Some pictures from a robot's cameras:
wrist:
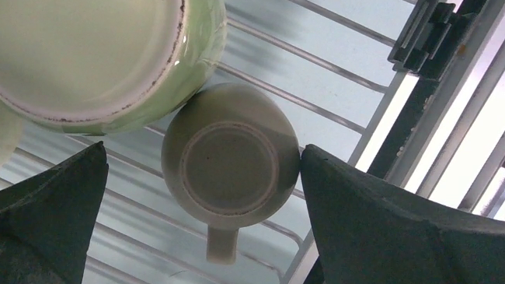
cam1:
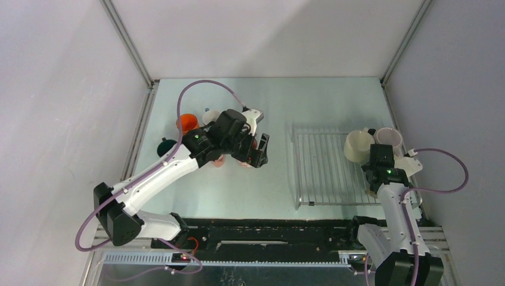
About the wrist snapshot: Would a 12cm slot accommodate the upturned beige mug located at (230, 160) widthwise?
Yes
